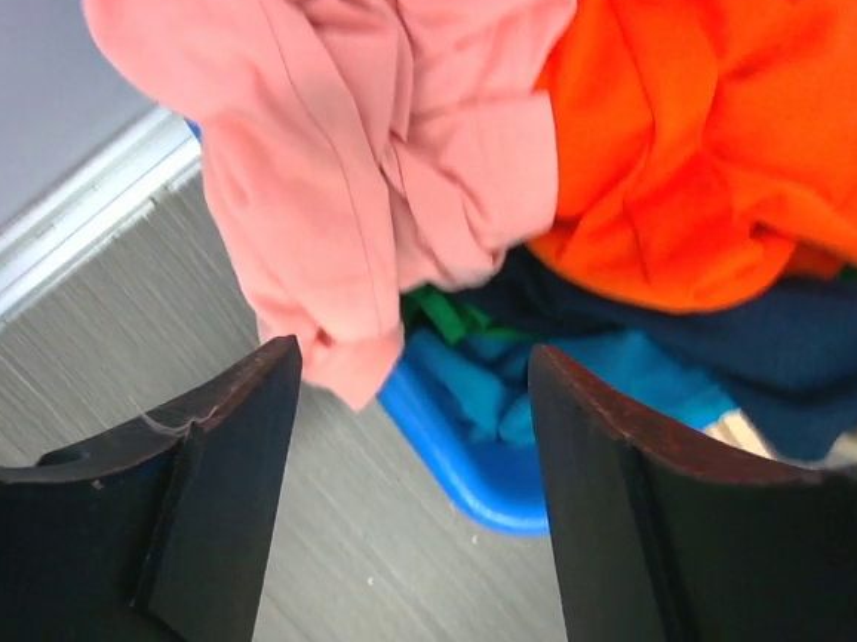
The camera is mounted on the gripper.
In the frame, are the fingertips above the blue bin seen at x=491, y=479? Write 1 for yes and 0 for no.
1.
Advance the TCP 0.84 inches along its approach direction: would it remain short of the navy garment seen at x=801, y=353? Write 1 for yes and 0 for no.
1
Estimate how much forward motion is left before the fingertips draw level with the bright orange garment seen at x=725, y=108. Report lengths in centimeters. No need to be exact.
Around 11 centimeters forward.
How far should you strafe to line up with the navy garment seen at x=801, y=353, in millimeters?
About 140 millimeters right.
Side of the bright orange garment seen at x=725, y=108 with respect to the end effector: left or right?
The bright orange garment seen at x=725, y=108? right.
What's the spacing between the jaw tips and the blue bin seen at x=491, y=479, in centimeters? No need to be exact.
My estimate: 13 centimeters.
